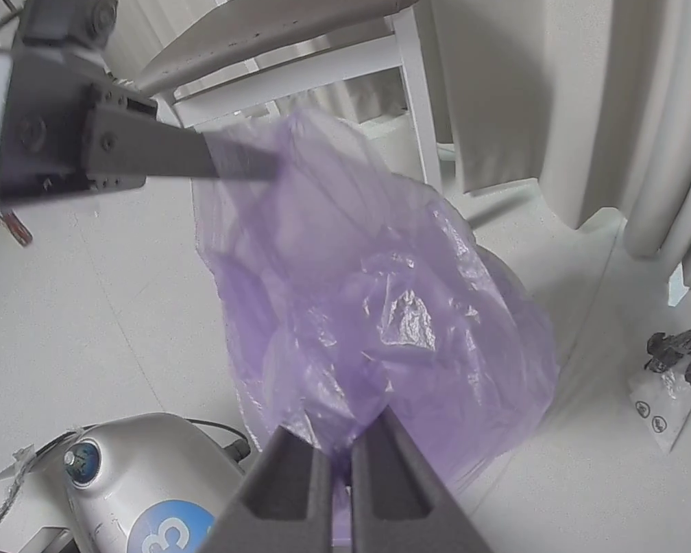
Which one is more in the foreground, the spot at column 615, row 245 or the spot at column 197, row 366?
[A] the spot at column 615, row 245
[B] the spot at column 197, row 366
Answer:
A
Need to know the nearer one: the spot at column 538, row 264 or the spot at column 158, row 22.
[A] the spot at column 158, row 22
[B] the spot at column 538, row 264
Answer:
B
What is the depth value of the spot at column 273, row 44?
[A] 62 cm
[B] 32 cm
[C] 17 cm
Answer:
B
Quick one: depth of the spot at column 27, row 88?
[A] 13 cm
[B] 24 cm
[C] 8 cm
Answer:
C
